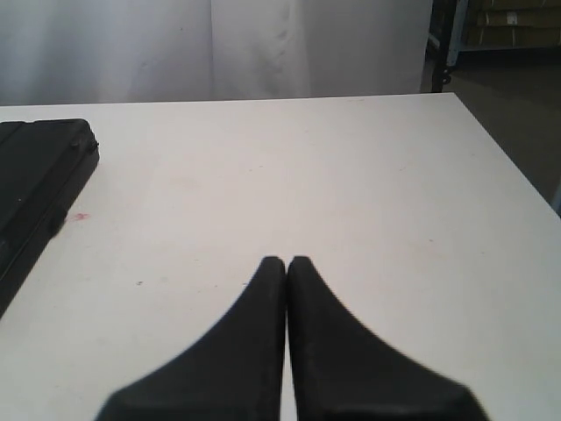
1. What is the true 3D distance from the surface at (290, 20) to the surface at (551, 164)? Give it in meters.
1.715 metres
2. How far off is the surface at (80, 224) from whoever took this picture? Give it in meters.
0.436 metres
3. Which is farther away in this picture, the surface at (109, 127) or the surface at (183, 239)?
the surface at (109, 127)
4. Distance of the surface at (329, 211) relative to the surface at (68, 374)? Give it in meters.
0.264 metres
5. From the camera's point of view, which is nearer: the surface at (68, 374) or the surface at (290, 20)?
the surface at (68, 374)
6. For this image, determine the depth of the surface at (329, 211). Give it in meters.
0.443 metres
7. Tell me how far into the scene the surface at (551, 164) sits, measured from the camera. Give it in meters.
1.976 metres
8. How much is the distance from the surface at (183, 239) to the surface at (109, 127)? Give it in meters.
0.281 metres
